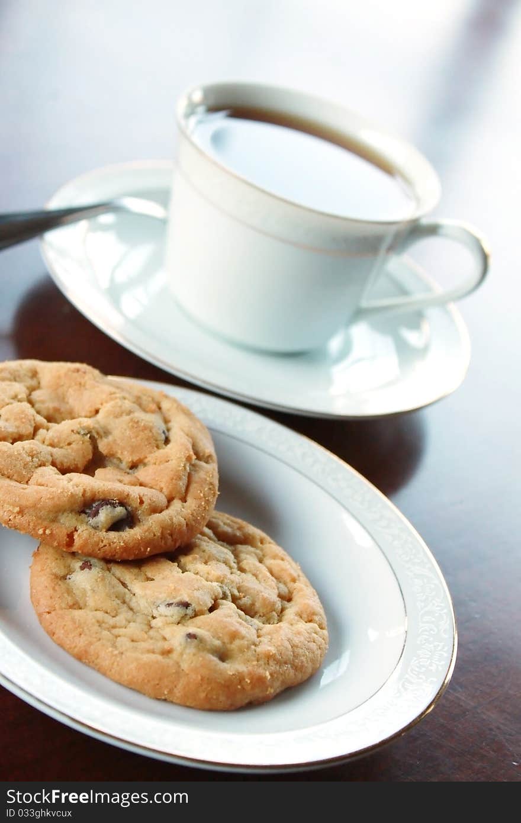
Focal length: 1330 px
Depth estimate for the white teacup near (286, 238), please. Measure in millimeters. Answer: It's about 406mm away.
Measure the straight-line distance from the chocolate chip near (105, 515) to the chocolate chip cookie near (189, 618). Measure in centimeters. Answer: I'd say 3.2cm.
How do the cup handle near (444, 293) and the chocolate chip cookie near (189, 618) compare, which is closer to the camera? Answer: The chocolate chip cookie is closer.
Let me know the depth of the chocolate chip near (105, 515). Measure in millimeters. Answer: Approximately 323mm.
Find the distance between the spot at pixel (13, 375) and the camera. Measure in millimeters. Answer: The depth is 355mm.
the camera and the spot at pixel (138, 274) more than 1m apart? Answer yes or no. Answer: No.
